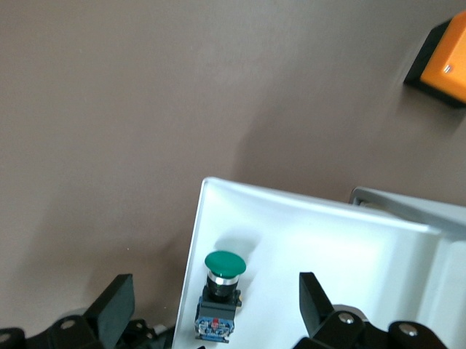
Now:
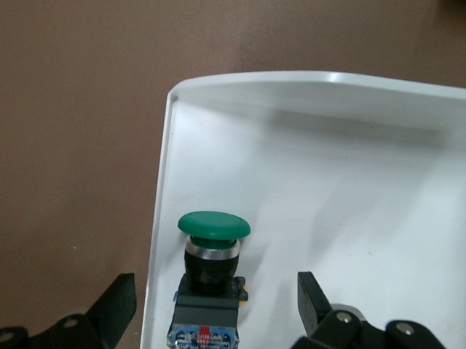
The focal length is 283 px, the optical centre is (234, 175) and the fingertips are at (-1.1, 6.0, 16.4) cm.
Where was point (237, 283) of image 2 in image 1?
[235, 294]
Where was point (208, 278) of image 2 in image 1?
[220, 293]
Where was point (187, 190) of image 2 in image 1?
[209, 234]
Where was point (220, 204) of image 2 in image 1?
[230, 247]
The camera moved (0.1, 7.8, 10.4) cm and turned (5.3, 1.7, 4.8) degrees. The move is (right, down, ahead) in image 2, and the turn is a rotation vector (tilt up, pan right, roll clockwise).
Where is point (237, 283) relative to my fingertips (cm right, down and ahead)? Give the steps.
In image 1: (235, 294)
Lens distortion: small
Corrected for the turn = (235, 294) rotated by (-5.3, -1.7, -4.8) degrees = (238, 326)
Shift in y = 326 − 283 = 43 px
Pixels from centre = 326 − 175 = 151 px
Depth = (focal length × move down − pixels from centre × move ahead) / shift = (283 × 7.8 − 151 × 10.4) / 43 = (2207.4 − 1570.4) / 43 = 637 / 43 = 14.8 cm
Right of the camera = (x − centre x) × depth / focal length = (237 − 234) × 14.8 / 283 = 0.2 cm
Down from the camera = (y − centre y) × depth / focal length = (283 − 175) × 14.8 / 283 = 5.6 cm
From the fingertips = (right, down, depth) − fingertips = (0.2, 5.6, 14.8) − (-1.1, 6.0, 16.4) = (1.3, -0.4, -1.6) cm
Would closing now pinch that exact spot? yes
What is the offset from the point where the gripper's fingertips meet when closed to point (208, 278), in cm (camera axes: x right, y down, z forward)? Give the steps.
In image 1: (220, 293)
Lens distortion: small
Corrected for the turn = (220, 293) rotated by (-5.3, -1.7, -4.8) degrees = (222, 326)
Shift in y = 326 − 278 = 48 px
Pixels from centre = 326 − 175 = 151 px
Depth = (focal length × move down − pixels from centre × move ahead) / shift = (283 × 7.8 − 151 × 10.4) / 48 = (2207.4 − 1570.4) / 48 = 637 / 48 = 13.3 cm
Right of the camera = (x − centre x) × depth / focal length = (208 − 234) × 13.3 / 283 = -1.2 cm
Down from the camera = (y − centre y) × depth / focal length = (278 − 175) × 13.3 / 283 = 4.8 cm
From the fingertips = (right, down, depth) − fingertips = (-1.2, 4.8, 13.3) − (-1.1, 6.0, 16.4) = (-0.1, -1.2, -3.1) cm
Would closing now pinch that exact spot? maybe
